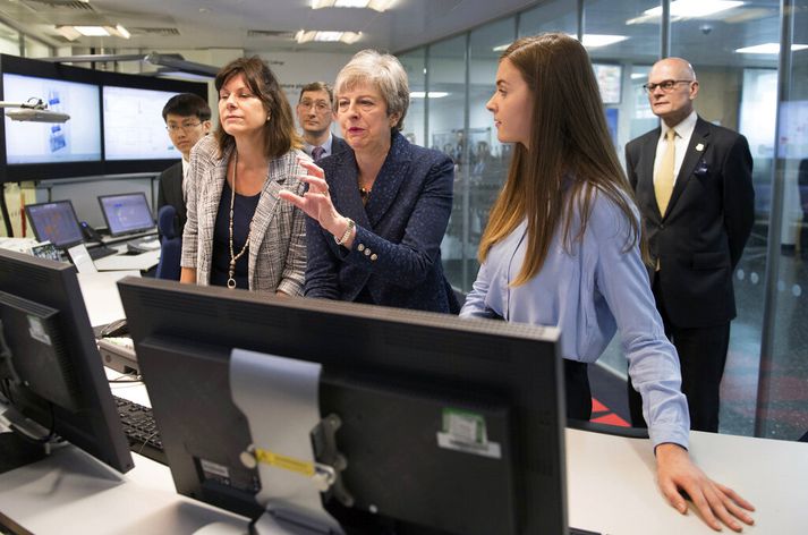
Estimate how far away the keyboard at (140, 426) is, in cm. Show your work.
Opposite edges: (114, 396), (166, 464)
Real size ≈ 18.7 cm
Apparent size = √((166 − 114)² + (464 − 396)²) = 86 px
Focal length ≈ 670 px
Depth = focal length × real size ÷ apparent size = 670 × 18.7 ÷ 86 = 145.7 cm
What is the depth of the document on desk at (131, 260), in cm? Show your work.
Opposite edges: (95, 264), (158, 258)
Real size ≈ 38.9 cm
Apparent size = √((158 − 95)² + (264 − 258)²) = 63 px
Depth = focal length × real size ÷ apparent size = 670 × 38.9 ÷ 63 = 413.7 cm
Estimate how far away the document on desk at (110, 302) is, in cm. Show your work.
Opposite edges: (77, 276), (140, 276)
Real size ≈ 28.0 cm
Apparent size = 140 − 77 = 63 px
Depth = focal length × real size ÷ apparent size = 670 × 28.0 ÷ 63 = 297.8 cm
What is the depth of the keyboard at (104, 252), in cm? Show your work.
Opposite edges: (90, 256), (117, 250)
Real size ≈ 17.9 cm
Apparent size = √((117 − 90)² + (256 − 250)²) = 28 px
Depth = focal length × real size ÷ apparent size = 670 × 17.9 ÷ 28 = 428.3 cm
